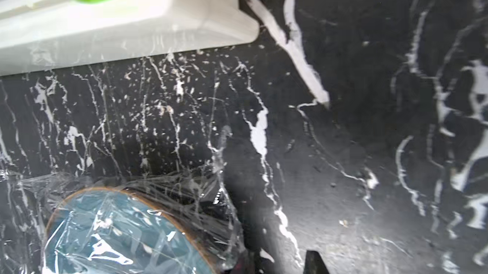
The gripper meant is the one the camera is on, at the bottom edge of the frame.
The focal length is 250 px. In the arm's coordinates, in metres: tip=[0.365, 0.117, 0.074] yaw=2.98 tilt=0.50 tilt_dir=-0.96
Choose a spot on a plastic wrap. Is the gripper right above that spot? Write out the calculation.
Plastic wrap: at (138, 244)
Where the gripper would land: (318, 199)
Error right in the picture ≈ -0.128 m
Error up in the picture ≈ -0.042 m
Picture right, in the arm's axes = (cos(yaw), sin(yaw)) = (cos(2.98), sin(2.98)) = (-0.987, 0.161)
Picture up, in the arm's axes = (-sin(yaw), cos(yaw)) = (-0.161, -0.987)
Move = error right × picture right + error up × picture up = -0.128 × (-0.987, 0.161) + (-0.042) × (-0.161, -0.987) = (0.133, 0.021) m
Target = tip + move = (0.365, 0.117) + (0.133, 0.021) = (0.498, 0.138) m
Length of the move = √(0.133² + 0.021²) = 0.135 m
Lined up (within 0.02 m)? 0.135 ≥ 0.02, so no
